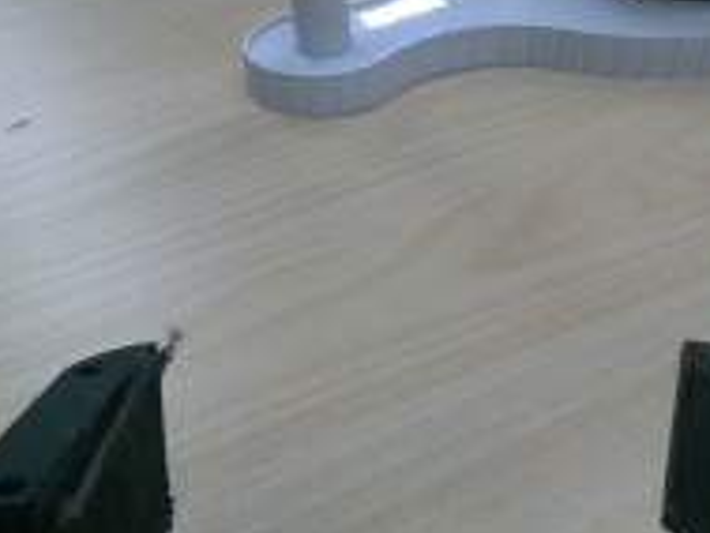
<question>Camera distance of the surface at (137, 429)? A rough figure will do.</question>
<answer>9 centimeters</answer>
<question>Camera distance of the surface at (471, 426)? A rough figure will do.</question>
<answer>18 centimeters</answer>
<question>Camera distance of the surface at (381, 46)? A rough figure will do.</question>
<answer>30 centimeters</answer>
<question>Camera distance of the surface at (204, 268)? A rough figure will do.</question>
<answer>23 centimeters</answer>
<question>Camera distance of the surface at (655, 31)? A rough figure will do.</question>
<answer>29 centimeters</answer>
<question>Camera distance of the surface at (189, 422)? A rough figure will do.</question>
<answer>18 centimeters</answer>
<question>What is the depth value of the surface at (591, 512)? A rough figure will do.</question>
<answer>16 centimeters</answer>
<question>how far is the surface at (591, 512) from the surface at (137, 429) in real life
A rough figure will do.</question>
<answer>11 centimeters</answer>
